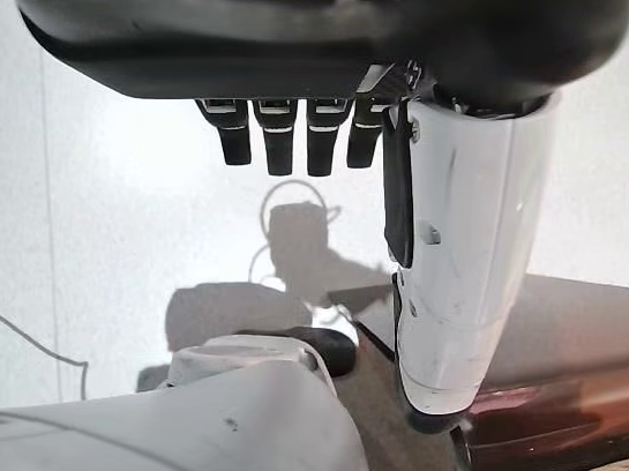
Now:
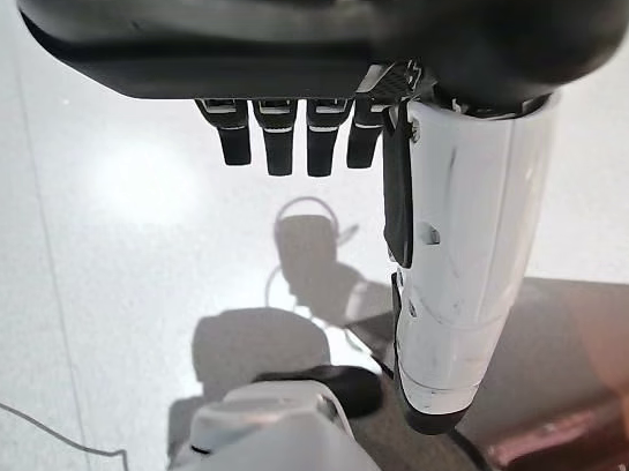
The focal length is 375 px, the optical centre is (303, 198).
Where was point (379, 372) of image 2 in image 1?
[354, 337]
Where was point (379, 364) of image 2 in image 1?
[355, 329]
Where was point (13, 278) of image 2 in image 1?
[8, 197]
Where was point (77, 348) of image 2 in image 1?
[63, 273]
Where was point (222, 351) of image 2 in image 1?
[204, 298]
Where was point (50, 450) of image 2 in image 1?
[23, 367]
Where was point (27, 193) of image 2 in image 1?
[32, 115]
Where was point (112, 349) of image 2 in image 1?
[97, 279]
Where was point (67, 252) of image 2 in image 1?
[65, 179]
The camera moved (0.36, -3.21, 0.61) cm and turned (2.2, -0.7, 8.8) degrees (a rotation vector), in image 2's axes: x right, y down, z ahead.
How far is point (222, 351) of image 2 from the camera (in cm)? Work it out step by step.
In image 1: (204, 298)
Lens distortion: small
With the camera's turn undone = (204, 298) rotated by (-2.2, 0.7, -8.8) degrees = (225, 327)
Parallax in y = 327 - 351 = -24 px
Pixels from centre = 327 - 198 = 129 px
Depth = (focal length · move down - pixels from centre · move ahead) / parallax = (375 · (-3.21) - 129 · 0.61) / (-24) = (-1203.75 - 78.69) / (-24) = -1282.44 / (-24) = 53.4 cm
